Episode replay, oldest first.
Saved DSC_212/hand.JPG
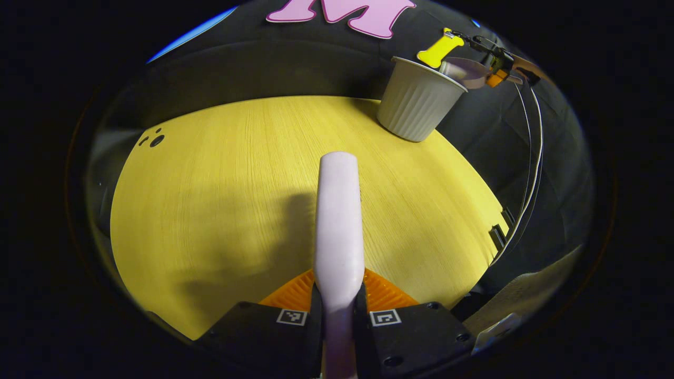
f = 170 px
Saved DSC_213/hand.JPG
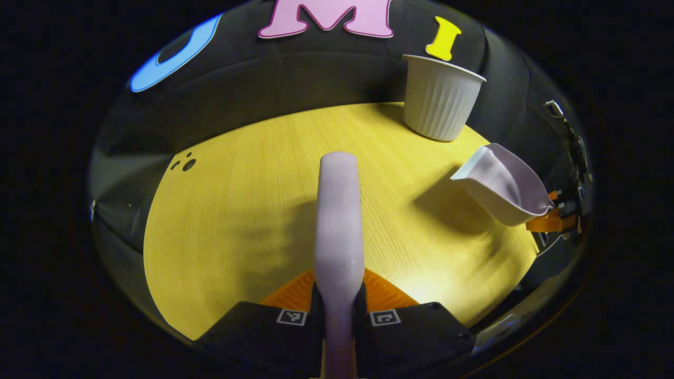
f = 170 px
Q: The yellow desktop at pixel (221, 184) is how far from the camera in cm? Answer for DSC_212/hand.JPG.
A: 22.8
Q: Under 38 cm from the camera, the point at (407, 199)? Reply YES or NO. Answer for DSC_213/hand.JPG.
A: YES
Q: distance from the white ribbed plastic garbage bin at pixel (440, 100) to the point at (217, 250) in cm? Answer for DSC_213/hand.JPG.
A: 56.5
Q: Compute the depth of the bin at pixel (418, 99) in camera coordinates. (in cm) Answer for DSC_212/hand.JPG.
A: 32.1
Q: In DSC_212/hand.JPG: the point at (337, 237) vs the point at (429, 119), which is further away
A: point at (429, 119)
